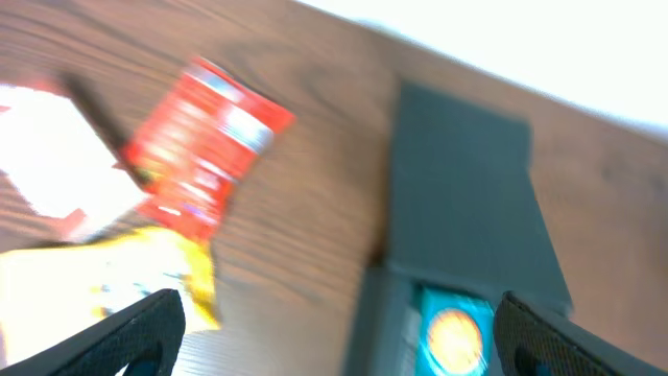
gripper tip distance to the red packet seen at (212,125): 293 mm.
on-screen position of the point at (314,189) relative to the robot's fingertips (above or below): Above.
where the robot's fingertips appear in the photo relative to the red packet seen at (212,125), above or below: Below.
